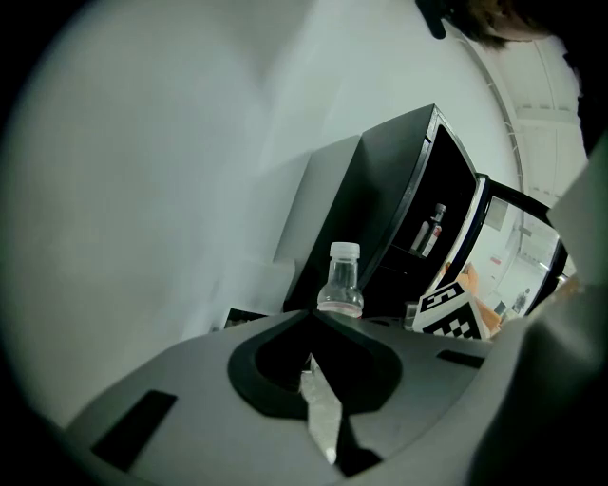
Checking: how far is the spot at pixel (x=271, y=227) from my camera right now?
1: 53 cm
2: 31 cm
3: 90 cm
1: 53 cm
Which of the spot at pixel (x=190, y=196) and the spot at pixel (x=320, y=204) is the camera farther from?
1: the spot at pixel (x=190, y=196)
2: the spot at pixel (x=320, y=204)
2: the spot at pixel (x=320, y=204)
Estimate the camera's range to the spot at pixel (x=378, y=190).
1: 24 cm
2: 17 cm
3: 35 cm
3: 35 cm
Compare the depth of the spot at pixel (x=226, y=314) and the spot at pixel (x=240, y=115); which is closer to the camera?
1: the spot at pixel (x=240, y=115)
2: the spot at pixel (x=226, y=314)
1: the spot at pixel (x=240, y=115)
